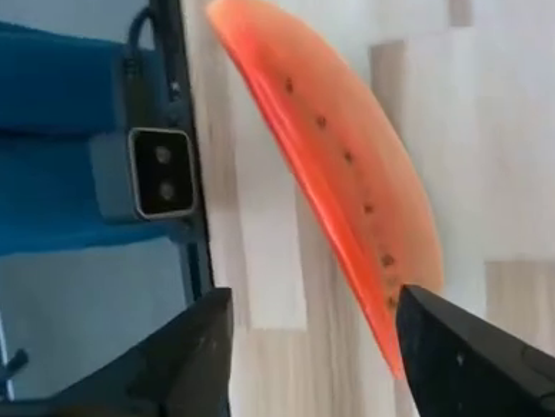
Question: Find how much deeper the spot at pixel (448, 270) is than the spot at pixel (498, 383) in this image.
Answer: 6.0in

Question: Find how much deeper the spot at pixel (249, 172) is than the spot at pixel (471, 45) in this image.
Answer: 2.2in

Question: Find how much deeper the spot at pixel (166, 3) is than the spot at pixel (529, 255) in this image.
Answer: 2.6in

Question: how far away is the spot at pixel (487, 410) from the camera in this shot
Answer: 2.7in

